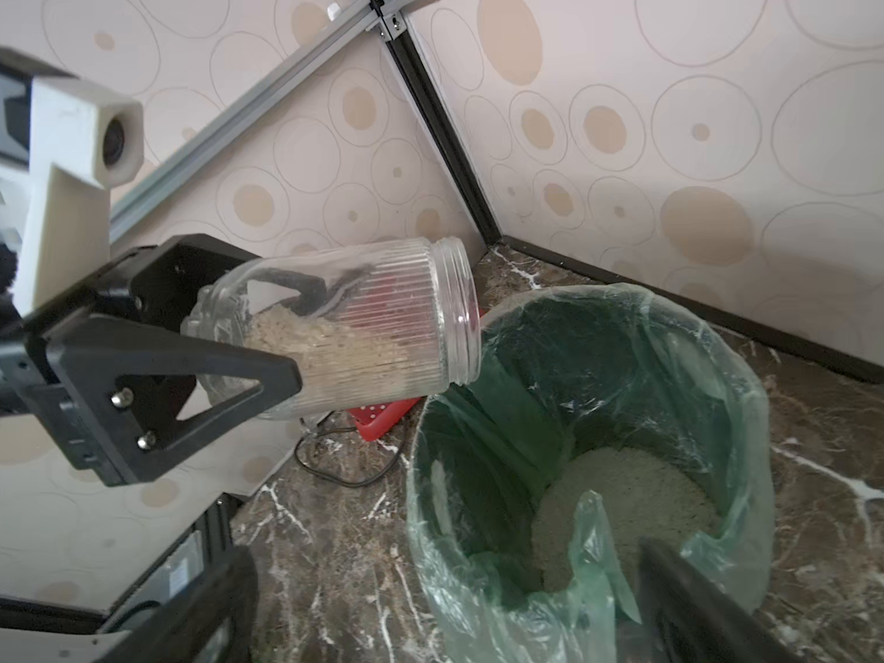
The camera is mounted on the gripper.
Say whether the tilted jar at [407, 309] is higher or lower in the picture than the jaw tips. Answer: higher
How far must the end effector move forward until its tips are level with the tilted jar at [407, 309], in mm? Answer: ~108mm
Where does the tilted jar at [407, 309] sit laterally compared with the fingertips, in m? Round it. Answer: 0.02m left
